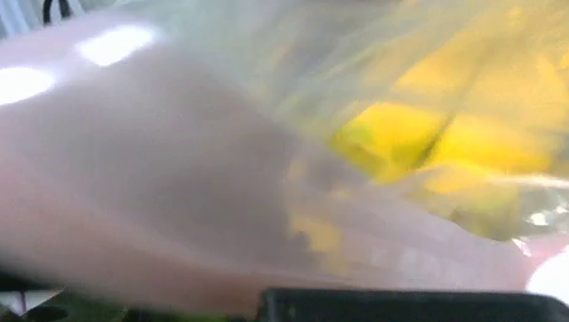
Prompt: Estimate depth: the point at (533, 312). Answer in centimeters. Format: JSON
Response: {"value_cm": 3.5}

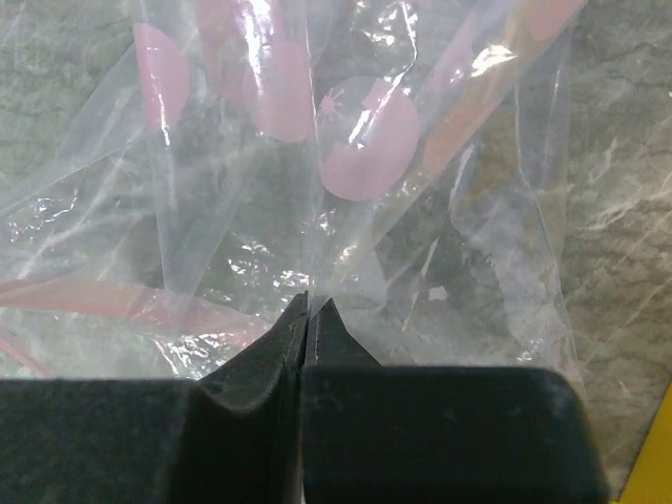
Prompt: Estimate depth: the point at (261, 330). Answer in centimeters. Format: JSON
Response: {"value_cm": 19.9}

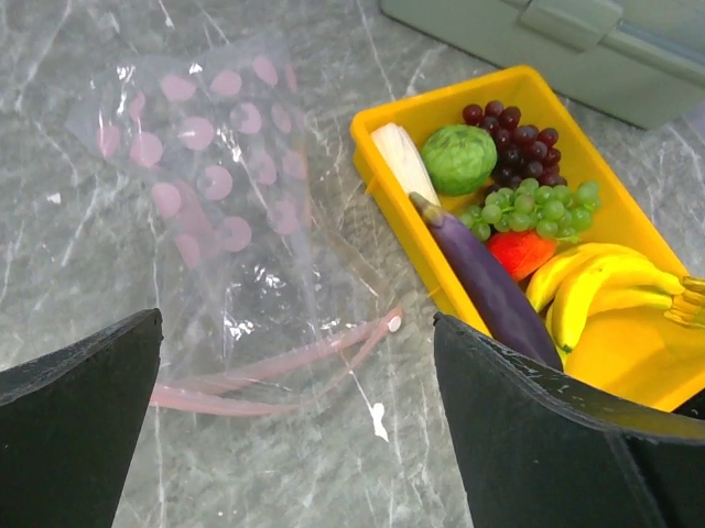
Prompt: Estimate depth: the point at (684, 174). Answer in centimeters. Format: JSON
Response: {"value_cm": 64.8}

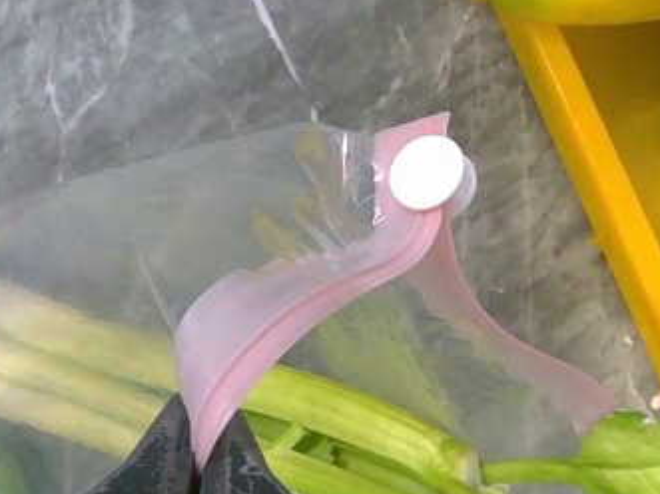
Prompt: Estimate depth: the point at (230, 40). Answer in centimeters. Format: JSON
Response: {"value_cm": 41.4}

